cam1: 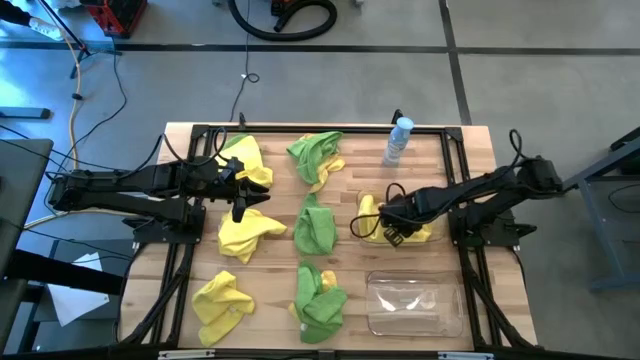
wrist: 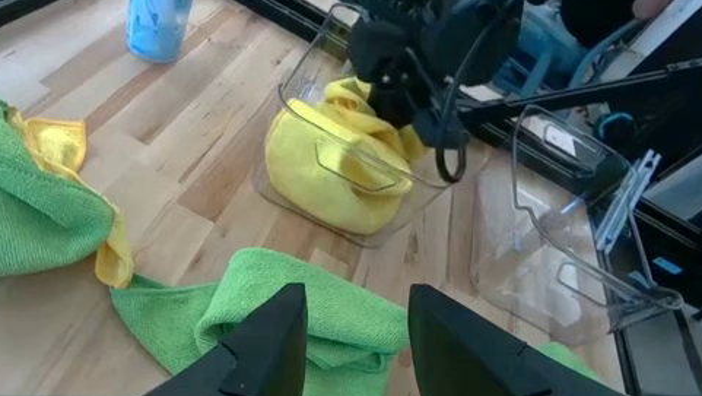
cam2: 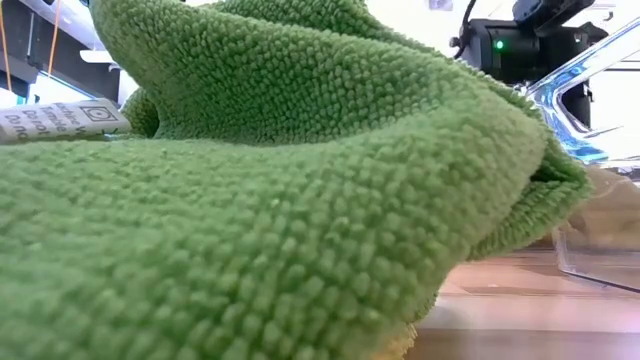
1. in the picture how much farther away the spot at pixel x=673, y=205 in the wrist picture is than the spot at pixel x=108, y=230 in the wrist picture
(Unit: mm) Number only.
2442
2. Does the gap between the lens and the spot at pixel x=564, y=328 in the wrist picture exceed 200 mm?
Yes.
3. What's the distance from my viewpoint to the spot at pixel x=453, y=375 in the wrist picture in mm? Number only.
80
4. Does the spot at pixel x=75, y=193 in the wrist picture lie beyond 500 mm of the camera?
No.
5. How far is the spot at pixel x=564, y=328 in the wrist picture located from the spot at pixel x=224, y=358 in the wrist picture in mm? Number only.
512
